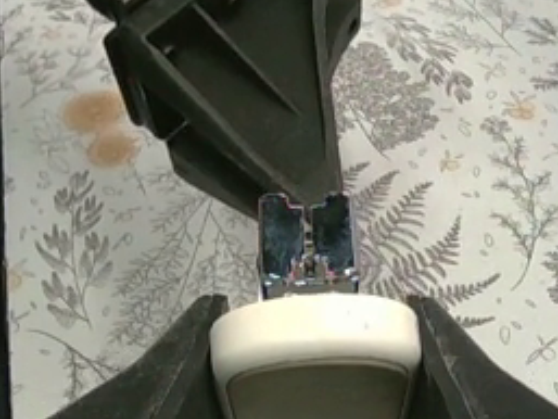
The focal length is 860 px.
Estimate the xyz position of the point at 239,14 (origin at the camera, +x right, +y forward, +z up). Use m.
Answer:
(-0.013, 0.282, 0.064)

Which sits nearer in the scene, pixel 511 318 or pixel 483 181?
pixel 511 318

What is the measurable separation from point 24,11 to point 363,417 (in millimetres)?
546

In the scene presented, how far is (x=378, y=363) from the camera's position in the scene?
114mm

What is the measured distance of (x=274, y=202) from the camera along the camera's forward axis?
0.430ft

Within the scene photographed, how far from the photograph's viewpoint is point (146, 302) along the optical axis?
0.412 meters

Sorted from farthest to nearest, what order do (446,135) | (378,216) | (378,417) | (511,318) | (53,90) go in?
1. (53,90)
2. (446,135)
3. (378,216)
4. (511,318)
5. (378,417)

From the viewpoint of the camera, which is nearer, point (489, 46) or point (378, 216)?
point (378, 216)

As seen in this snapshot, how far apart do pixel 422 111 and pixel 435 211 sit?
8.4cm

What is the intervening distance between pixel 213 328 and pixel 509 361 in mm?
282

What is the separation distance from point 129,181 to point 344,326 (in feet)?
1.232

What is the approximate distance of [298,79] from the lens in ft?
0.892

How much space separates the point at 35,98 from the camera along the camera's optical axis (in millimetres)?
536

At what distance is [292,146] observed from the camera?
0.858ft

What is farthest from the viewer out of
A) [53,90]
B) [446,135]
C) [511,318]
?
[53,90]

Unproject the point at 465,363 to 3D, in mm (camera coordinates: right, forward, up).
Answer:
(24, 107, -20)

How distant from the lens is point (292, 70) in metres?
0.273

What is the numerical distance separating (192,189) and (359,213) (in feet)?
0.303

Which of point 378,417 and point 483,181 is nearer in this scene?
point 378,417

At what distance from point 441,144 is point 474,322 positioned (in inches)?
4.99

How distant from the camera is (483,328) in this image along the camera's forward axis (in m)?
0.389

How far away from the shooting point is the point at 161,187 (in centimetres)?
47.0

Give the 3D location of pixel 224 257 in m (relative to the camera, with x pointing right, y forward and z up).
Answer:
(-0.027, 0.431, -0.024)
